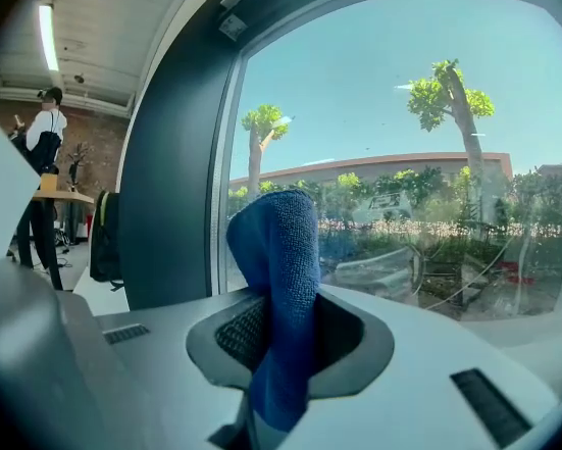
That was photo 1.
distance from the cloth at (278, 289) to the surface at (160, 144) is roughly 21.2 cm
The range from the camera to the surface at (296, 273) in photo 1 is 8.1 cm.
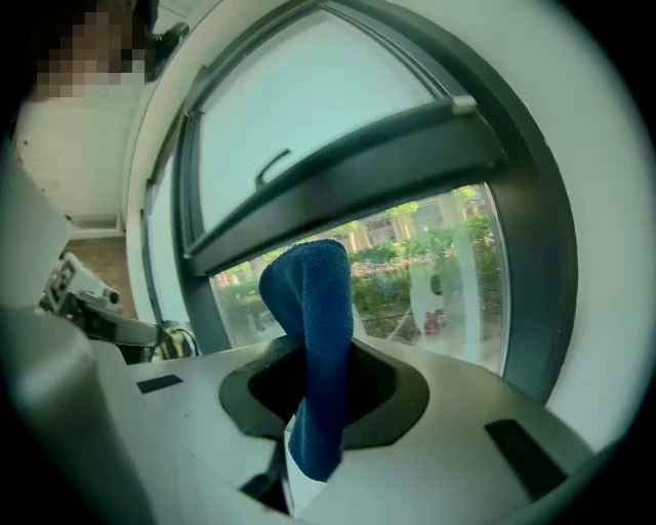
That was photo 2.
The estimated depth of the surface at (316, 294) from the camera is 8.4 cm.
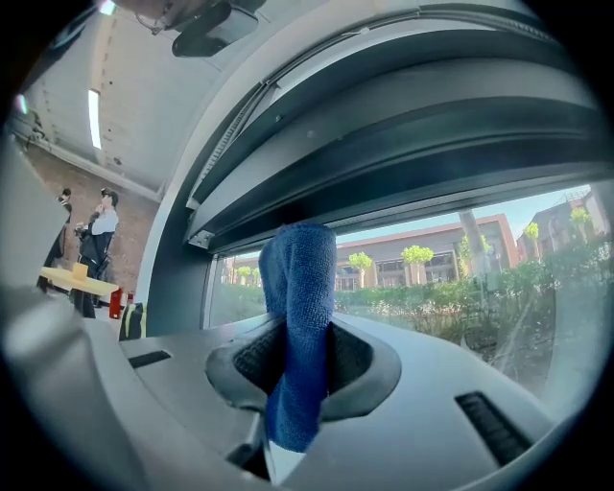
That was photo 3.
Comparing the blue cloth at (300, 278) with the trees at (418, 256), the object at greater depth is the trees.
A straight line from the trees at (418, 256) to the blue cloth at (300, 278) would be 11.7 cm long.
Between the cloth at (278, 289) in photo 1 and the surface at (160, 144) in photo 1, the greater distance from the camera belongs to the surface at (160, 144) in photo 1.
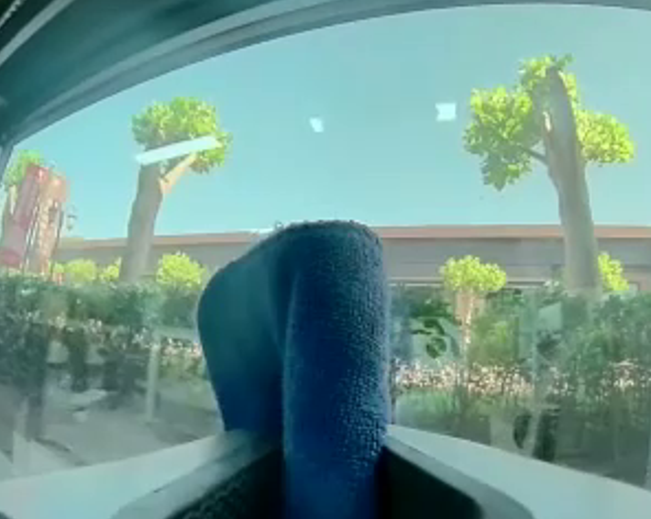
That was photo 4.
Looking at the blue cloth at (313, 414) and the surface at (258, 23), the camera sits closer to the blue cloth at (313, 414).
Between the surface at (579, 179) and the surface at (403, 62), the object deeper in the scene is the surface at (403, 62).
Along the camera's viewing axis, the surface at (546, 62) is 17.6 cm out.
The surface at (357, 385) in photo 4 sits 8.0 cm from the camera.
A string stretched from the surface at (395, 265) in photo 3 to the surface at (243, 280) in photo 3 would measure 24.8 cm.
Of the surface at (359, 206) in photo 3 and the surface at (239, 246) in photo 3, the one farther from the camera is the surface at (239, 246) in photo 3.
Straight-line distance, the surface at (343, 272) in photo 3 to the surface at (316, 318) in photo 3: 8.9 cm.
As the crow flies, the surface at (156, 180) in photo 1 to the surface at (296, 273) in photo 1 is 19.6 cm.
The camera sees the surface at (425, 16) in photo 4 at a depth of 20.4 cm.
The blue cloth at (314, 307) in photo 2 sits 8.3 cm from the camera.
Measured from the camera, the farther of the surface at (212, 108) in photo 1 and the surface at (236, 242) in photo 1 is the surface at (212, 108) in photo 1.
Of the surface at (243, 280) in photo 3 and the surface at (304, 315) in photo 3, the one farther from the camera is the surface at (243, 280) in photo 3.
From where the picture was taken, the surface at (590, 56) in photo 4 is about 16.6 cm away.
